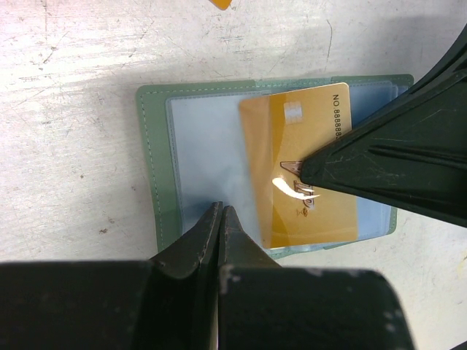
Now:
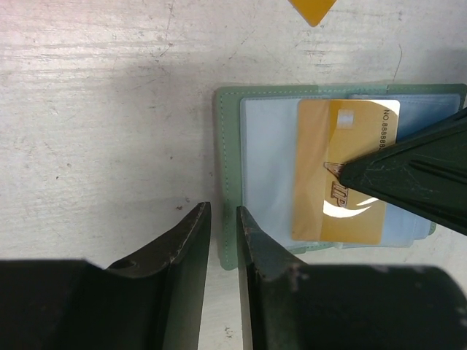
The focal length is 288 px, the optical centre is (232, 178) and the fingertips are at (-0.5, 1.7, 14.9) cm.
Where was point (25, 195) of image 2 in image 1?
out of view
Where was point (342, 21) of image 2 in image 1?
[256, 0]
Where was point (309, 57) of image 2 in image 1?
[225, 45]
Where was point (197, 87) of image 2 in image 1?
[96, 93]
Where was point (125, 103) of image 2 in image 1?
[11, 121]
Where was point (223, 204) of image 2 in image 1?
[155, 218]
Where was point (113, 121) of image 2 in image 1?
[0, 144]
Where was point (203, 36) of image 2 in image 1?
[92, 34]
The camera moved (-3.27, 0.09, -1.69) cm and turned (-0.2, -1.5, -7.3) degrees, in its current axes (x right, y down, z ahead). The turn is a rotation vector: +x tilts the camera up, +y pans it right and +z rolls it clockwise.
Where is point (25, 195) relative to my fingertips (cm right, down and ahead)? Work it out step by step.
In image 1: out of view, so can't triangulate
Estimated depth ~ 13.4 cm
Right of the camera = (x - centre x) * depth / focal length = (25 - 232) * 13.4 / 288 = -9.6 cm
Down from the camera = (y - centre y) * depth / focal length = (195 - 178) * 13.4 / 288 = 0.8 cm
From the fingertips = (right, down, depth) - fingertips = (-9.6, 0.8, 13.4) - (-0.5, 1.7, 14.9) = (-9.1, -0.9, -1.5) cm
Would the fingertips close on that exact spot? no
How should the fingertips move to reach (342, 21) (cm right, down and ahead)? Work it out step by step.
In image 1: (256, 0)
Lens distortion: small
With the camera's turn undone = (256, 0) rotated by (0.2, 1.5, 7.3) degrees = (286, 3)
Disparity in x = 286 - 342 = -56 px
Pixels from centre = 286 - 232 = 54 px
Depth = (focal length * move right - pixels from centre * move ahead) / disparity = (288 * (-3.27) - 54 * (-1.69)) / (-56) = (-941.76 - (-91.26)) / (-56) = -850.5 / (-56) = 15.2 cm
Right of the camera = (x - centre x) * depth / focal length = (342 - 232) * 15.2 / 288 = 5.8 cm
Down from the camera = (y - centre y) * depth / focal length = (21 - 178) * 15.2 / 288 = -8.3 cm
From the fingertips = (right, down, depth) - fingertips = (5.8, -8.3, 15.2) - (-0.5, 1.7, 14.9) = (6.3, -10.0, 0.3) cm
Would the fingertips close on that exact spot? no
